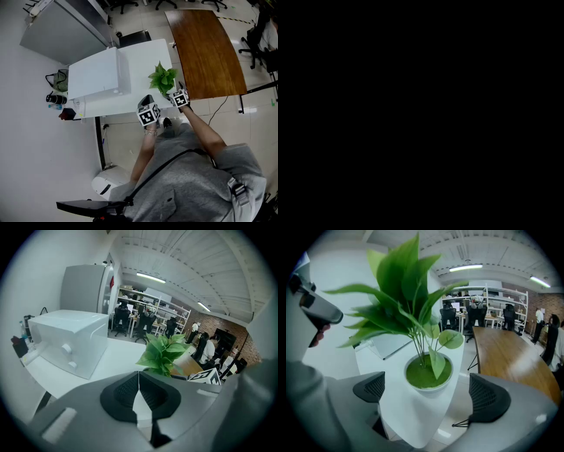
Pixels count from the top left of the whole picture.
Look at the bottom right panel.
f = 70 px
- point x=410, y=356 camera range: 13.3 inches
- further back: point x=442, y=285 or point x=478, y=298: point x=442, y=285
- depth reading for point x=434, y=307: 86.4 inches
- point x=415, y=350 camera depth: 14.8 inches
- measured distance point x=434, y=307 to point x=478, y=298: 57.1 inches
- distance point x=410, y=356 to point x=415, y=350: 1.9 inches
